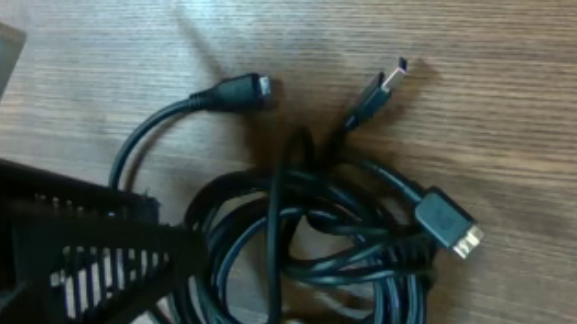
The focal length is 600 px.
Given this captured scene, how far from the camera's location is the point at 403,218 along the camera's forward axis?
270mm

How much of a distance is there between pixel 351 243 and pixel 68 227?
0.419 ft

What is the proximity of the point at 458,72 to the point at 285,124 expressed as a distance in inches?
3.43

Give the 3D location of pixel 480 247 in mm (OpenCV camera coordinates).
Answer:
(83, 37, 257)

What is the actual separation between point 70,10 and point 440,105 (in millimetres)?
222

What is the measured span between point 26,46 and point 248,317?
21.0 cm

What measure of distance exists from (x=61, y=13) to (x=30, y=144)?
0.082m

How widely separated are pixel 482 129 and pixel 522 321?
8.2cm

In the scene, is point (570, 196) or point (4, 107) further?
point (4, 107)

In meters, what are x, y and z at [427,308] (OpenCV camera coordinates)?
(0.057, 0.060, 0.248)

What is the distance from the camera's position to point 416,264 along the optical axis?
0.244 metres

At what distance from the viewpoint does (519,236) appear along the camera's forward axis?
0.249 m

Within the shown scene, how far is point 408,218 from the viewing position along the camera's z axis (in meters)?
0.269

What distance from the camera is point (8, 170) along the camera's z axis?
0.858 feet

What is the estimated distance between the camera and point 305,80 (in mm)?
285

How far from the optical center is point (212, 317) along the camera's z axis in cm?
28.5

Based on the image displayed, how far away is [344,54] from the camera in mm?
275

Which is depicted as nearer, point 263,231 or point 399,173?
point 399,173

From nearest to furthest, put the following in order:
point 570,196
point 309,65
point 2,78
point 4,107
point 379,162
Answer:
point 2,78, point 570,196, point 379,162, point 309,65, point 4,107

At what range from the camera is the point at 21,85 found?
370 millimetres

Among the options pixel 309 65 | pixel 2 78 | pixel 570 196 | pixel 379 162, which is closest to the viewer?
pixel 2 78

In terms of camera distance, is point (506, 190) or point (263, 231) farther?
point (263, 231)

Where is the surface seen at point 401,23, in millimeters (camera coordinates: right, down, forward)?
(51, -62, 261)
